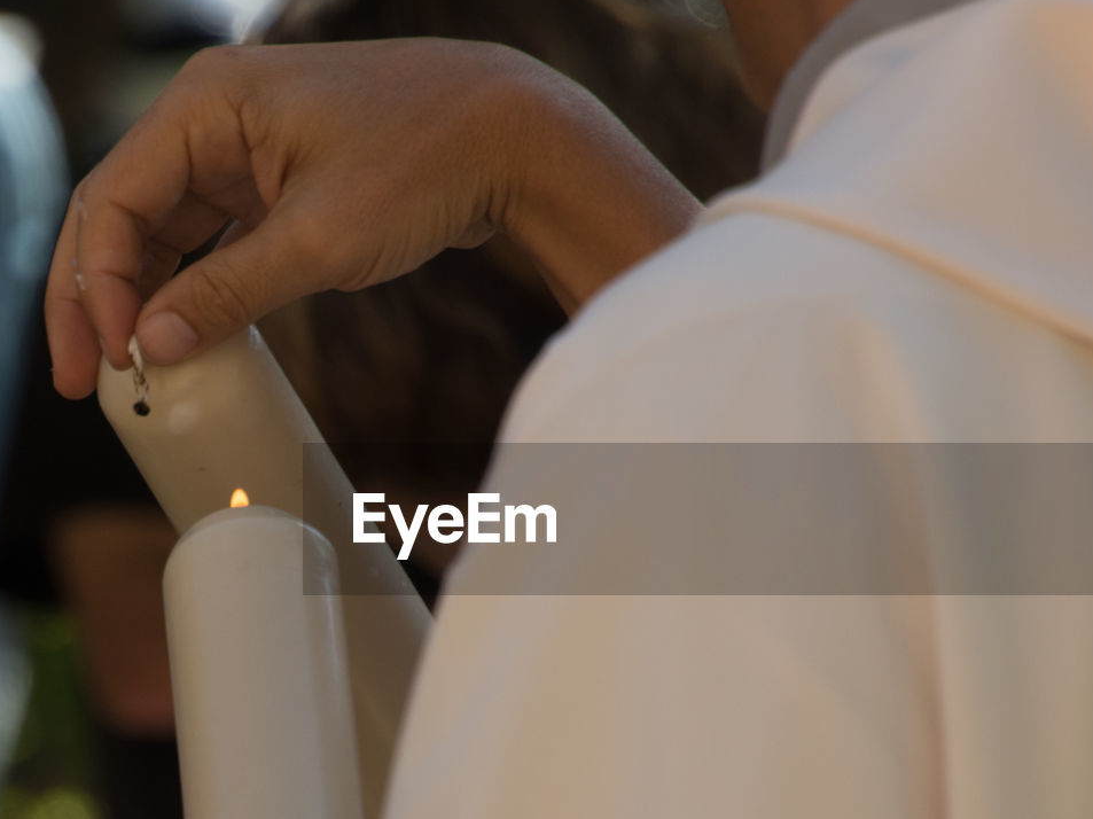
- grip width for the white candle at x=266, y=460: 0.05 m.
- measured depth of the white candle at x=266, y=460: 1.01 m.
